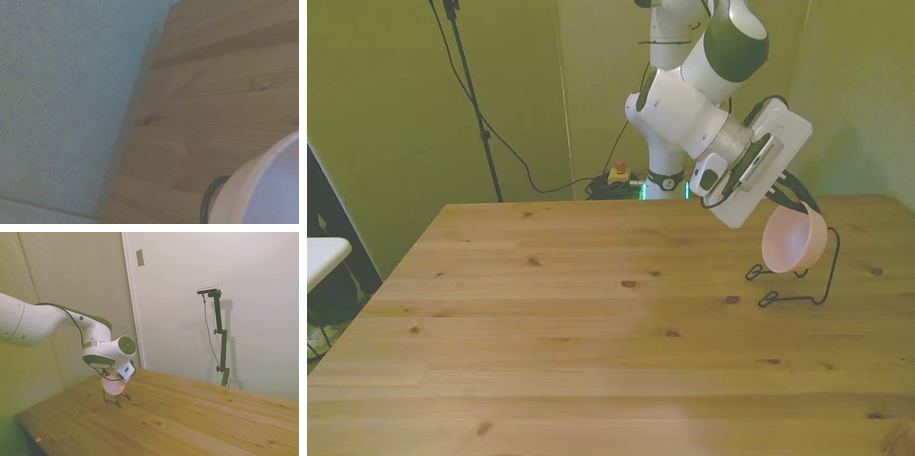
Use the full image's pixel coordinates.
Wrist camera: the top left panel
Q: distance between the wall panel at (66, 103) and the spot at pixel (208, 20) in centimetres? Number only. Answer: 30.8
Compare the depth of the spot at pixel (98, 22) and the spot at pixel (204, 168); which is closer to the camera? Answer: spot at pixel (204, 168)
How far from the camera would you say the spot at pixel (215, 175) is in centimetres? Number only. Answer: 35.3
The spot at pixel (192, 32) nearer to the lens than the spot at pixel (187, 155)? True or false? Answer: False
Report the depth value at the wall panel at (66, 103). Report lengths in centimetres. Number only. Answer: 57.0
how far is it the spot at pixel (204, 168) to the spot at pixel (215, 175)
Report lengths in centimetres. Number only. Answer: 2.2
